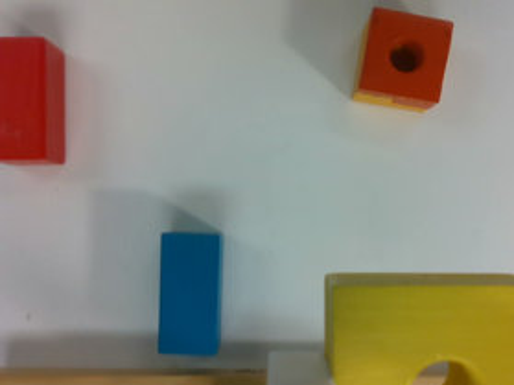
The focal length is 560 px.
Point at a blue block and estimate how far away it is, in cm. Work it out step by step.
Pixel: (190, 255)
Edges: (189, 354), (192, 235)
Apparent size = √((192 - 189)² + (354 - 235)²) = 119 px
Actual size ≈ 5.9 cm
Depth = focal length · actual size / apparent size = 560 · 5.9 / 119 = 27.8 cm
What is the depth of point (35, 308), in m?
0.305
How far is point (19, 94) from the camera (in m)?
0.276
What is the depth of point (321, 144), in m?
0.306
